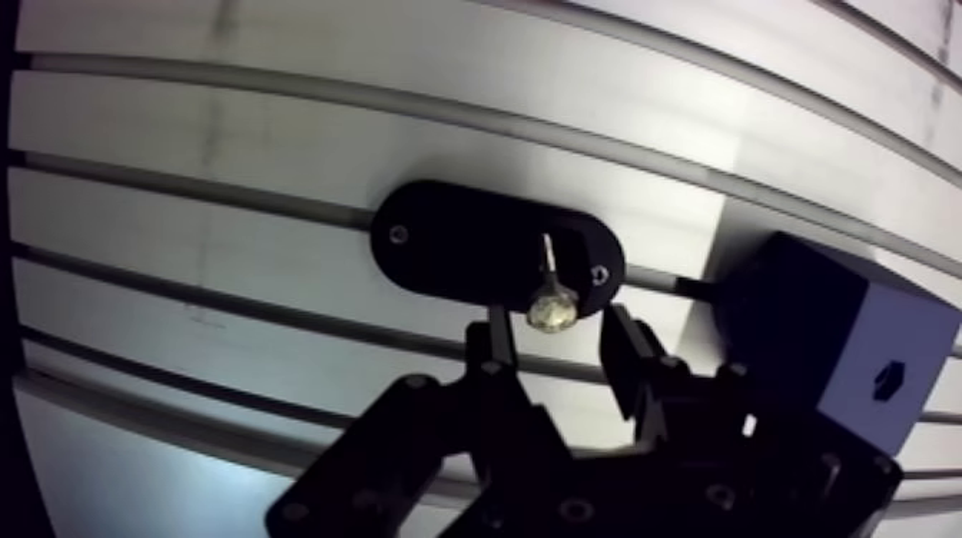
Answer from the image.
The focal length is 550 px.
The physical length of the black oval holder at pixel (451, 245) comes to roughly 105 mm.
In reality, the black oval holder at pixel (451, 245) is 44 mm wide.
